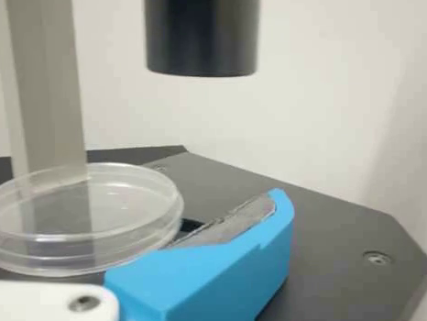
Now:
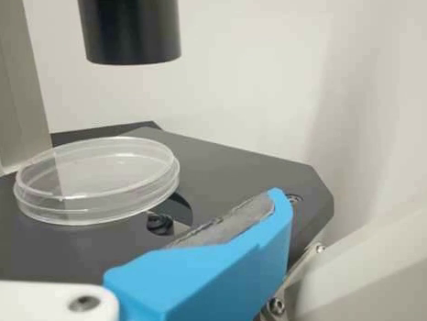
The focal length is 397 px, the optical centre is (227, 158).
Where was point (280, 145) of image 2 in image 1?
[337, 151]
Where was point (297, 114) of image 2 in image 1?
[362, 117]
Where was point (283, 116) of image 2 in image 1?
[344, 119]
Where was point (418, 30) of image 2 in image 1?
out of view
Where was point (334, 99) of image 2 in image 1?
[415, 105]
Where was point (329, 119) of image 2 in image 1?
[404, 128]
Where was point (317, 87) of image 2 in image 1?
[393, 88]
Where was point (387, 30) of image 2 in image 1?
out of view
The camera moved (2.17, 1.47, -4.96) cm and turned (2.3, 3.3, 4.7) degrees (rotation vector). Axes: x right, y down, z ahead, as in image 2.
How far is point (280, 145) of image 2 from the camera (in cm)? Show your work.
Same point in image 1: (337, 151)
Lens distortion: small
Corrected for the turn = (337, 151) rotated by (-2.3, -3.3, -4.7) degrees = (312, 159)
Parallax in x = 312 - 280 = 32 px
Pixels from centre = 312 - 227 = 85 px
Depth = (focal length * move right - pixels from centre * move ahead) / parallax = (397 * 2.17 - 85 * (-4.96)) / 32 = (861.49 - (-421.6)) / 32 = 1283.09 / 32 = 40.1 cm
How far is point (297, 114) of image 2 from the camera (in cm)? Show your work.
Same point in image 1: (362, 117)
Lens distortion: small
Corrected for the turn = (362, 117) rotated by (-2.3, -3.3, -4.7) degrees = (333, 124)
Parallax in x = 333 - 297 = 36 px
Pixels from centre = 333 - 227 = 106 px
Depth = (focal length * move right - pixels from centre * move ahead) / parallax = (397 * 2.17 - 106 * (-4.96)) / 36 = (861.49 - (-525.76)) / 36 = 1387.25 / 36 = 38.5 cm
